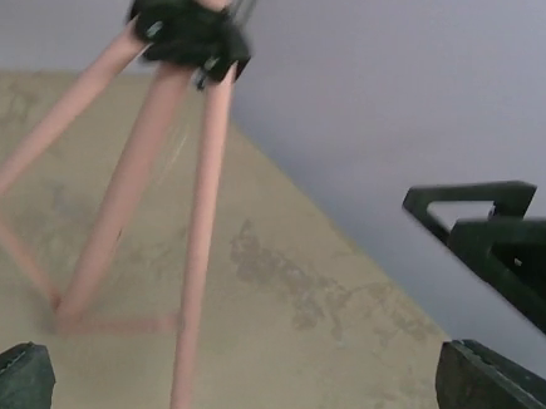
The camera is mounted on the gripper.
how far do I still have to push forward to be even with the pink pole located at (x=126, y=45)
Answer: Around 173 millimetres to go.
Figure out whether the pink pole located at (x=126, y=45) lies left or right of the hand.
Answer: From what I can see, left.
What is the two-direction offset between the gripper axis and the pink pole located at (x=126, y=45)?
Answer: Shift 57 millimetres left and 36 millimetres up.
